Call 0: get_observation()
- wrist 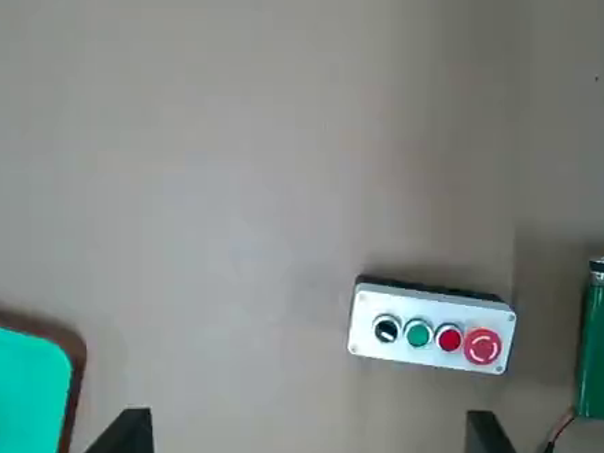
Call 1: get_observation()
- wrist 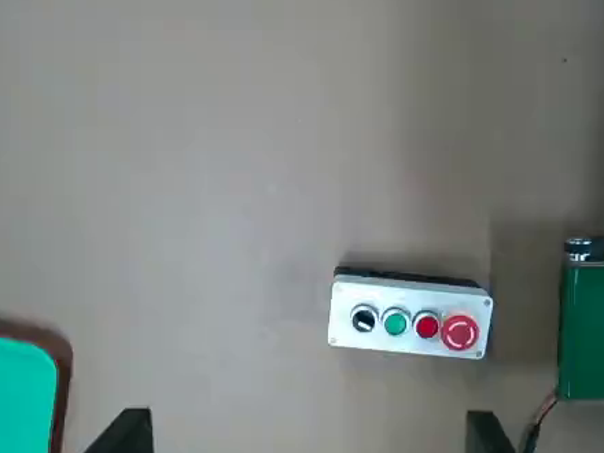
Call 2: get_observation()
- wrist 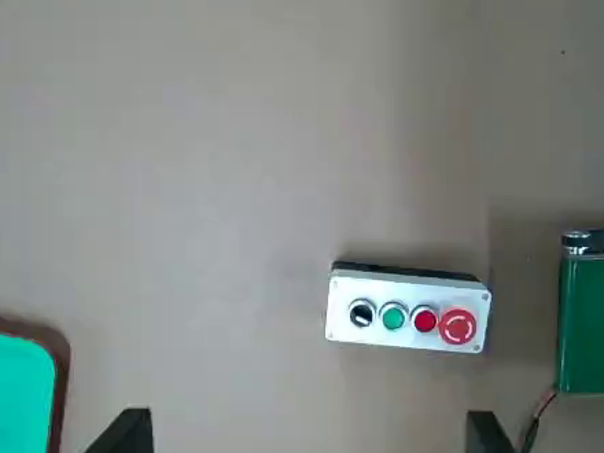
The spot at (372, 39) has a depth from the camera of 57.0 cm.
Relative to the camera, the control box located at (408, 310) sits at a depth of 54.7 cm.
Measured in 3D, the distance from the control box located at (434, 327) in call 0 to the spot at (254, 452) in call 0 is 28.7 cm.
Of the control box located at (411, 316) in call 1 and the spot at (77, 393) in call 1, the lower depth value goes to the control box located at (411, 316) in call 1.
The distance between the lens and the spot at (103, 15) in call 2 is 58.7 cm.
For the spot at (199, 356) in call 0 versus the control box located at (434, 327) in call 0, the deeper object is the spot at (199, 356) in call 0.
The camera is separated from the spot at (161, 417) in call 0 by 65.9 cm.
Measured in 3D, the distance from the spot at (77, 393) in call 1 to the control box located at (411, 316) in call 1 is 42.3 cm.
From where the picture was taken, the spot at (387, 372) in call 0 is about 62.8 cm away.
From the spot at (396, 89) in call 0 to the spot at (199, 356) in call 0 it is 38.3 cm.
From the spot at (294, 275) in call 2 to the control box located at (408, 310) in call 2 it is 14.5 cm.
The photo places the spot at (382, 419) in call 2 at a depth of 64.7 cm.
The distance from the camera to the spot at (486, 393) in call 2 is 63.2 cm.
